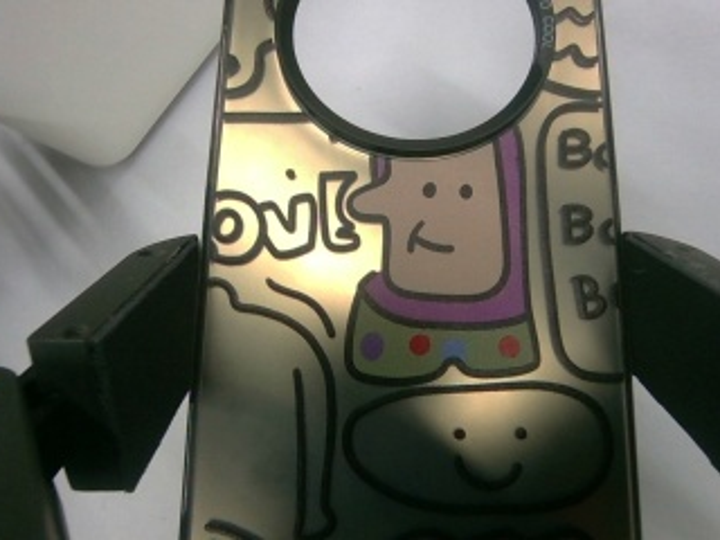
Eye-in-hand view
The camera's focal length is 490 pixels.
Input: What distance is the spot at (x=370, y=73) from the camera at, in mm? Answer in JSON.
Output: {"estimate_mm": 204}
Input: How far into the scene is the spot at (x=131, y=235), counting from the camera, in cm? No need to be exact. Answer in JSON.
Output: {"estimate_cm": 23}
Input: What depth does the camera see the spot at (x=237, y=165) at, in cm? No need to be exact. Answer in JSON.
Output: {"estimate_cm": 8}
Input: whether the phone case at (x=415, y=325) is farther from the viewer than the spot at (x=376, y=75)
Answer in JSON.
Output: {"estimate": false}
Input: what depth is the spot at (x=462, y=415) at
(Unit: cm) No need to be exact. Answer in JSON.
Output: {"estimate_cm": 8}
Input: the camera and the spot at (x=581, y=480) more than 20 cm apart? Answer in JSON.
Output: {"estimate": false}
